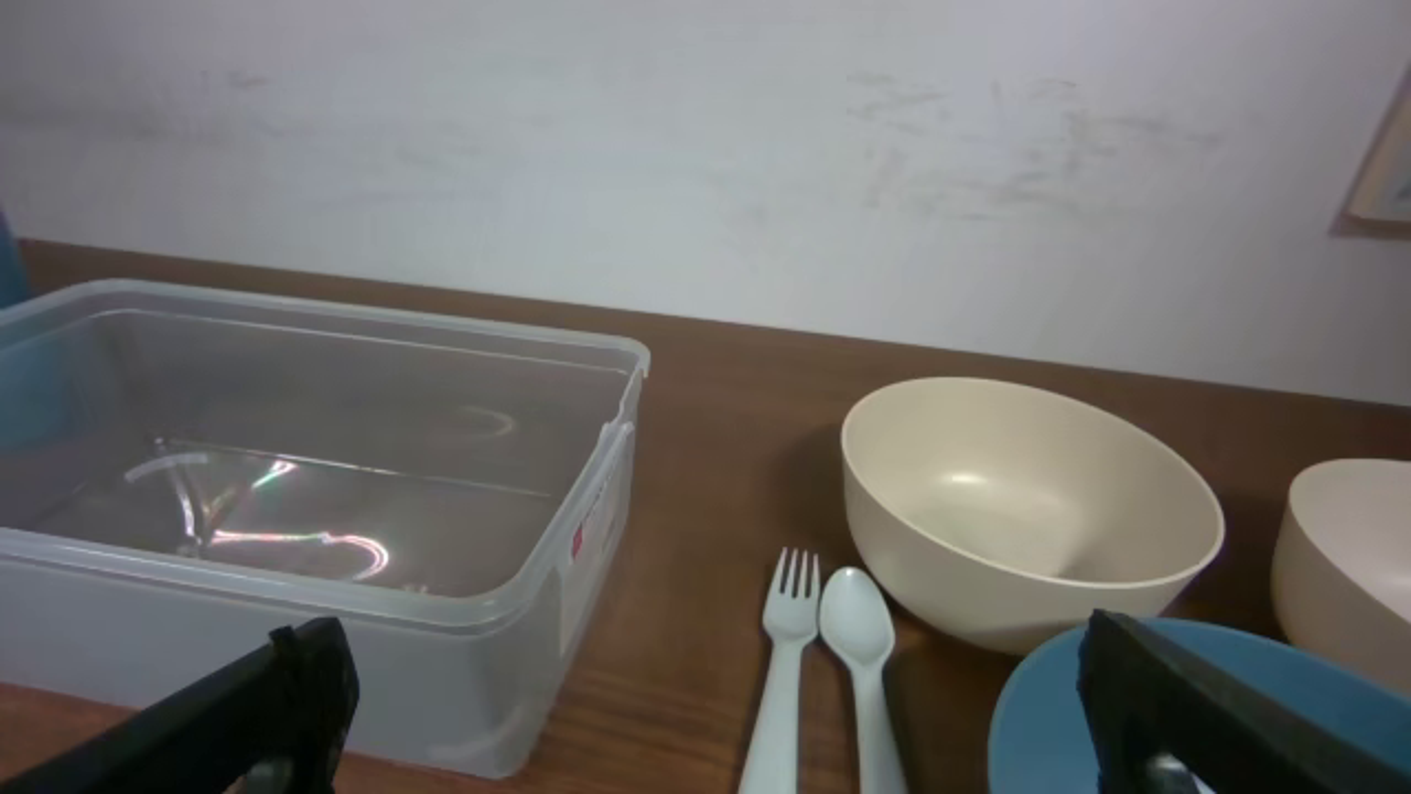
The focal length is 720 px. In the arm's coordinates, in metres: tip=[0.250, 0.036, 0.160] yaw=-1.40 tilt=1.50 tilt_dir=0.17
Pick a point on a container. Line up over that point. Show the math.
Container: at (311, 459)
Spot straight below the gripper: below the image
Error right in the image ~ -0.221 m
Error up in the image ~ 0.282 m
Image right, in the arm's axes = (cos(yaw), sin(yaw)) = (cos(-1.40), sin(-1.40)) = (0.170, -0.985)
Image up, in the arm's axes = (-sin(yaw), cos(yaw)) = (0.985, 0.170)
Move = error right * image right + error up * image up = -0.221 * (0.170, -0.985) + 0.282 * (0.985, 0.170) = (0.240, 0.266) m
Target = tip + move = (0.250, 0.036) + (0.240, 0.266) = (0.490, 0.302) m
Distance to move = sqrt(0.240**2 + 0.266**2) = 0.358 m
Lined up to begin with (within 0.02 m)? 0.358 >= 0.02, so no
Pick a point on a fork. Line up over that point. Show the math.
Fork: at (790, 605)
Spot straight below the gripper: below the image
Error right in the image ~ 0.049 m
Error up in the image ~ 0.177 m
Image right, in the arm's axes = (cos(yaw), sin(yaw)) = (cos(-1.40), sin(-1.40)) = (0.170, -0.985)
Image up, in the arm's axes = (-sin(yaw), cos(yaw)) = (0.985, 0.170)
Move = error right * image right + error up * image up = 0.049 * (0.170, -0.985) + 0.177 * (0.985, 0.170) = (0.183, -0.018) m
Target = tip + move = (0.250, 0.036) + (0.183, -0.018) = (0.433, 0.018) m
Distance to move = sqrt(0.183**2 + (-0.018)**2) = 0.184 m
Lined up to begin with (within 0.02 m)? 0.184 >= 0.02, so no
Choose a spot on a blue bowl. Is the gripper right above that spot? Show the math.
Blue bowl: at (1041, 746)
Spot straight below the gripper: below the image
Error right in the image ~ 0.115 m
Error up in the image ~ 0.080 m
Image right, in the arm's axes = (cos(yaw), sin(yaw)) = (cos(-1.40), sin(-1.40)) = (0.170, -0.985)
Image up, in the arm's axes = (-sin(yaw), cos(yaw)) = (0.985, 0.170)
Move = error right * image right + error up * image up = 0.115 * (0.170, -0.985) + 0.080 * (0.985, 0.170) = (0.098, -0.100) m
Target = tip + move = (0.250, 0.036) + (0.098, -0.100) = (0.348, -0.064) m
Distance to move = sqrt(0.098**2 + (-0.100)**2) = 0.140 m
Lined up (within 0.02 m)? 0.140 >= 0.02, so no
